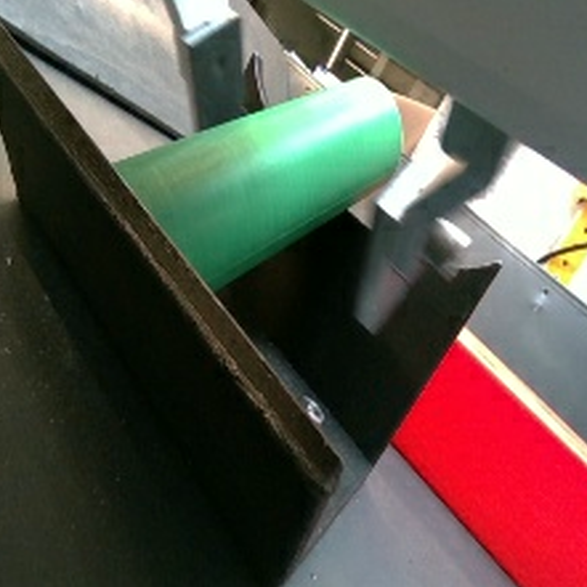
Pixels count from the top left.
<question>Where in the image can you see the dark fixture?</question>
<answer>column 179, row 383</answer>
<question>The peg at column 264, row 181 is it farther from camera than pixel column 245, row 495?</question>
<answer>Yep</answer>
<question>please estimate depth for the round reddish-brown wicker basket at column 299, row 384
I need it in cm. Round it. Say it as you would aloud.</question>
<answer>Not found</answer>
